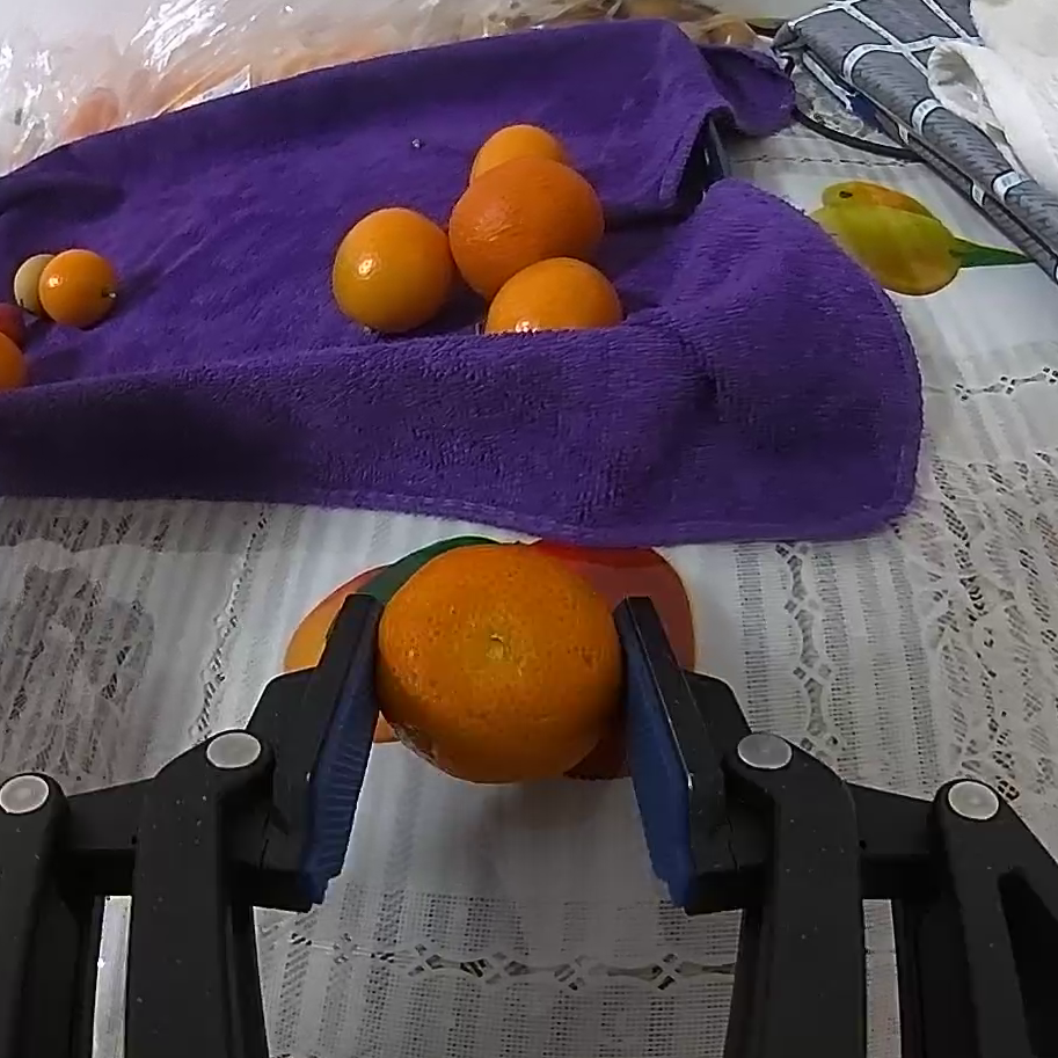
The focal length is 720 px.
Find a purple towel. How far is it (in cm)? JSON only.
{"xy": [751, 401], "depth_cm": 12.7}
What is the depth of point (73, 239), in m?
0.306
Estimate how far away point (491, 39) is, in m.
0.273
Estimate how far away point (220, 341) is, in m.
0.216
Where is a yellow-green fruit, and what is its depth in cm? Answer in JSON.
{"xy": [30, 270], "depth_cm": 25.0}
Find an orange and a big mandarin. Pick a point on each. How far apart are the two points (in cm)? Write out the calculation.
Orange: at (526, 212), depth ≈ 17.2 cm
Big mandarin: at (391, 275), depth ≈ 18.0 cm
Gap across the image ≈ 3.7 cm
Depth gap = 18.0 - 17.2 = 0.8 cm
Distance = √(gap across the image² + depth gap²) = √(3.7² + 0.8²) = 3.8 cm
